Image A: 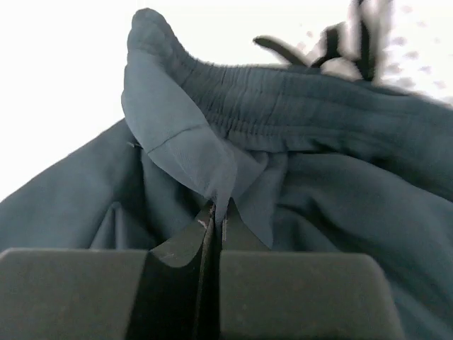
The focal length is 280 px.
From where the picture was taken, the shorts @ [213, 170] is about 13.4 centimetres away.
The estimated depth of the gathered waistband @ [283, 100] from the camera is 17.1 centimetres.
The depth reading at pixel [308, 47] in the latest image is 21.8 centimetres.
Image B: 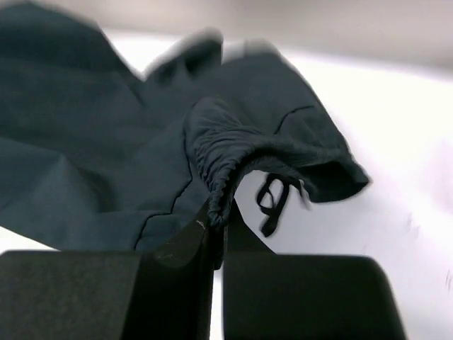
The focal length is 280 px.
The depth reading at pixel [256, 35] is 61.1 centimetres.
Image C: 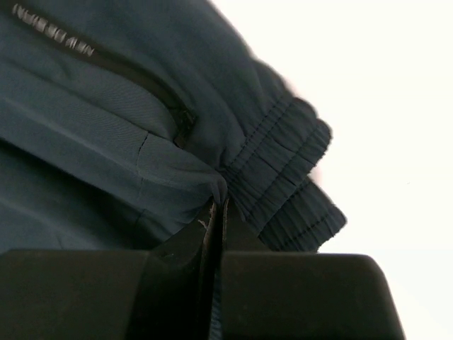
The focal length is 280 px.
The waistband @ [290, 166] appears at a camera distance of 16.8 centimetres.
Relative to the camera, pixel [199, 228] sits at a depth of 9.9 centimetres.
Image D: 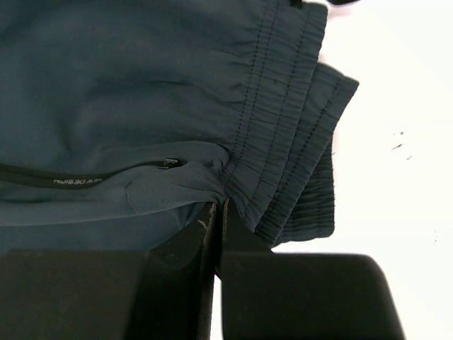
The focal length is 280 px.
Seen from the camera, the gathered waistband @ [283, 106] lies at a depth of 18.1 centimetres.
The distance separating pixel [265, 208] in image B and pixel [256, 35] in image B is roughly 38.7 centimetres.
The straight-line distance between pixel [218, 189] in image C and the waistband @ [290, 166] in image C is 4.7 centimetres.
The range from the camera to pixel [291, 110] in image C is 16.5 centimetres.
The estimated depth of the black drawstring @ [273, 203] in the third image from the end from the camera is 47.2 centimetres.
